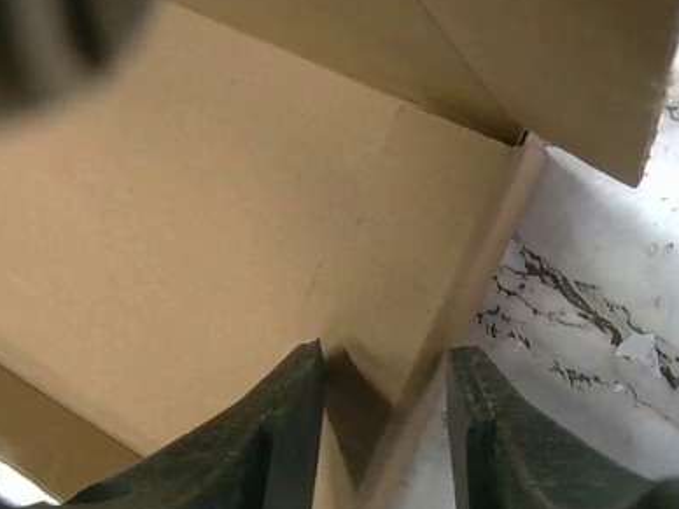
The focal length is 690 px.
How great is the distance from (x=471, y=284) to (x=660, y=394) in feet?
0.165

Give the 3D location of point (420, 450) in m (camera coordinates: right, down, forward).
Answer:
(0.021, 0.051, 0.177)

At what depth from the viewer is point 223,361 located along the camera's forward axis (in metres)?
0.202

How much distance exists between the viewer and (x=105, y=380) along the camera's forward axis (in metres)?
0.223

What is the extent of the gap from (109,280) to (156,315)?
0.021 meters

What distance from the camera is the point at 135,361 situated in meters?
0.217

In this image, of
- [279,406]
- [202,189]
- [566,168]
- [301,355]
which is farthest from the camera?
[202,189]

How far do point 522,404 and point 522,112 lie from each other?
0.051 meters

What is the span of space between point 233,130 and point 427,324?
0.282ft

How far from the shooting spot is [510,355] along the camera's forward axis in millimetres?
164

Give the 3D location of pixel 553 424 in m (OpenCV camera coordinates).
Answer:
(0.030, 0.024, 0.094)

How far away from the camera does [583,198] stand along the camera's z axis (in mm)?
155

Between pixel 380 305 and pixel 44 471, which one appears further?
pixel 44 471

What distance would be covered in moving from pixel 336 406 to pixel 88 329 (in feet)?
0.347

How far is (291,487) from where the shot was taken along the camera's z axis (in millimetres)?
113

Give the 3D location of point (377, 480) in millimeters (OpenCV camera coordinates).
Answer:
(9, 51, 155)

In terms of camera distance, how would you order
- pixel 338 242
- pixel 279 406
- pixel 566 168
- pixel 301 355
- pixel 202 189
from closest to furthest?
pixel 279 406
pixel 301 355
pixel 566 168
pixel 338 242
pixel 202 189

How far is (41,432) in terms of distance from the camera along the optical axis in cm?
21.9

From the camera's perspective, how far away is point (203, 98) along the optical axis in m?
0.201

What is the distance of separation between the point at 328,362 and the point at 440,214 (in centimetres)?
4.3

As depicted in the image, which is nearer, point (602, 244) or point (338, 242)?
point (602, 244)

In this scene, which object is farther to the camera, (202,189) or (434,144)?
(202,189)

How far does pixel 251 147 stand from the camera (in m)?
0.194
